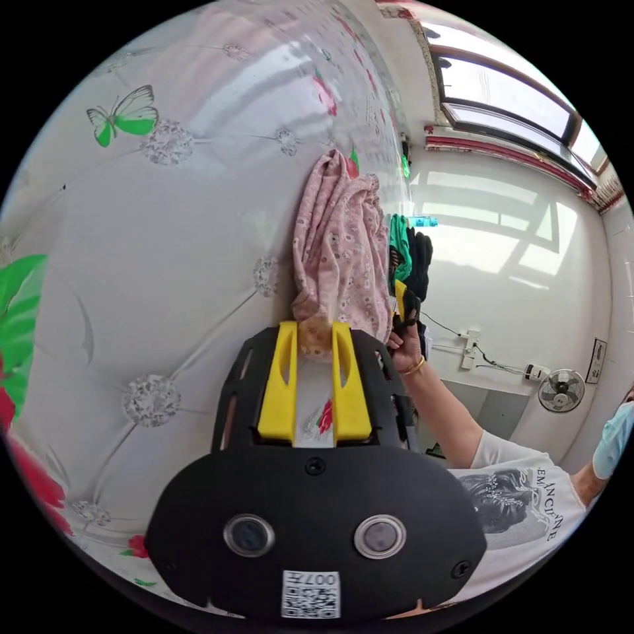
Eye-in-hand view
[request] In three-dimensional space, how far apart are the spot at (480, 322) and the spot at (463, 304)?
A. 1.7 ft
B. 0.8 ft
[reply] B. 0.8 ft
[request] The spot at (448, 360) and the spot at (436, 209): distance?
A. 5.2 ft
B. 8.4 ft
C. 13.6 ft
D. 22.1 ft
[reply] A. 5.2 ft
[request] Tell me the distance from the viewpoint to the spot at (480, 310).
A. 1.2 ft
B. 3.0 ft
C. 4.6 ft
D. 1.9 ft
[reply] C. 4.6 ft
